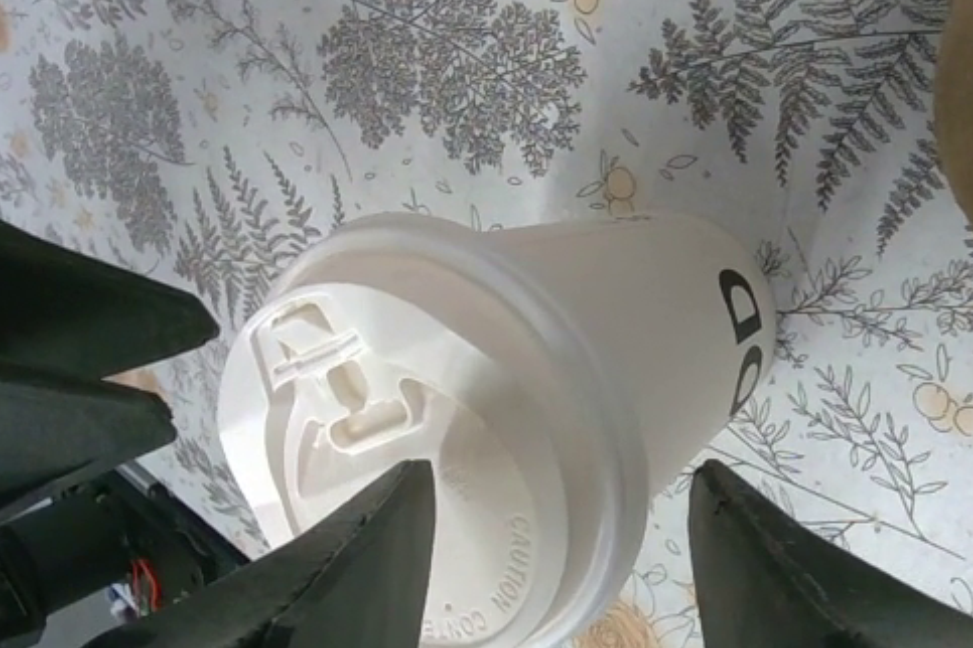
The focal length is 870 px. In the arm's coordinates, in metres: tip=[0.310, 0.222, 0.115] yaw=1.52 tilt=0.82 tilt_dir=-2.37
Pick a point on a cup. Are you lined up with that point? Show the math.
Cup: at (540, 357)
Going straight down, the gripper lands at: (559, 463)
Offset right in the image ≈ 0.001 m
Offset up in the image ≈ 0.021 m
Image right, in the arm's axes = (cos(yaw), sin(yaw)) = (cos(1.52), sin(1.52)) = (0.051, 0.999)
Image up, in the arm's axes = (-sin(yaw), cos(yaw)) = (-0.999, 0.051)
Move = offset right · image right + offset up · image up = 0.001 · (0.051, 0.999) + 0.021 · (-0.999, 0.051) = (-0.021, 0.002) m
Target = tip + move = (0.310, 0.222) + (-0.021, 0.002) = (0.289, 0.224) m
Length of the move = √((-0.021)² + 0.002²) = 0.021 m
Lined up (within 0.02 m)? 0.021 ≥ 0.02, so no
